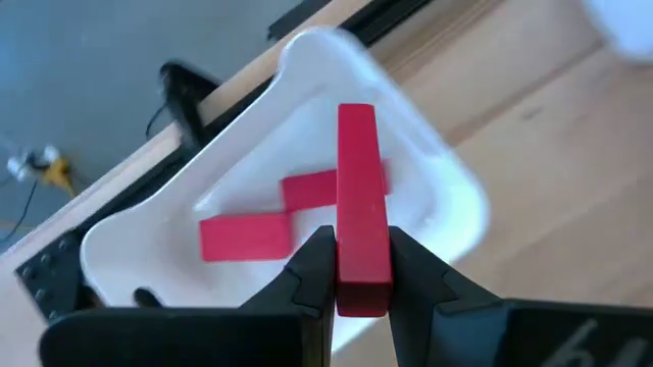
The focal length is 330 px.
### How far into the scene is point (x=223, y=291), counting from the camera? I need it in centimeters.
About 25.9 cm

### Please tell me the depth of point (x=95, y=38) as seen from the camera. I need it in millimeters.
About 1211 mm

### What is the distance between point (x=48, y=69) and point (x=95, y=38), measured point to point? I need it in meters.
About 0.225 m

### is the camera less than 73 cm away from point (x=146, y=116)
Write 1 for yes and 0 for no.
0

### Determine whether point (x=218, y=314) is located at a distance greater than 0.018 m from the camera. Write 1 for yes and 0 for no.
1

